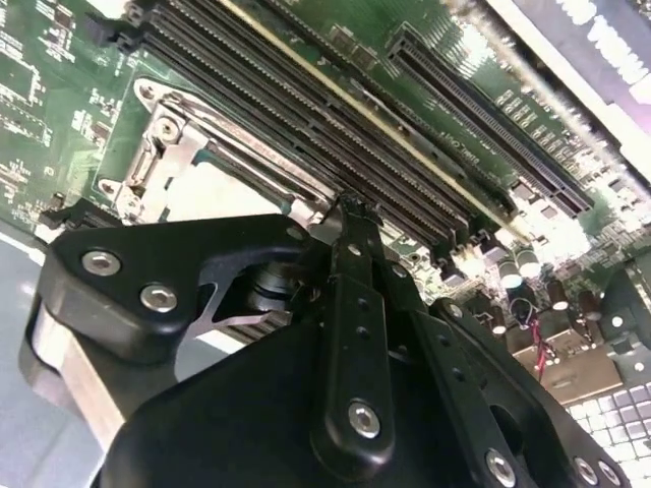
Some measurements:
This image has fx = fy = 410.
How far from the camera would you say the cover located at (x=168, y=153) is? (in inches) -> ~6.0 in
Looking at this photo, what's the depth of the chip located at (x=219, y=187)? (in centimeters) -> ~15.9 cm
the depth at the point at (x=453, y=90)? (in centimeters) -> ~11.9 cm
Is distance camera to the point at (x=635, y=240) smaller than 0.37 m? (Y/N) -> Y
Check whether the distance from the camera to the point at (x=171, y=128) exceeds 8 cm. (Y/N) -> Y
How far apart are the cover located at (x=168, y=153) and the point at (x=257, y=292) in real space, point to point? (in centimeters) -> ~7.7 cm
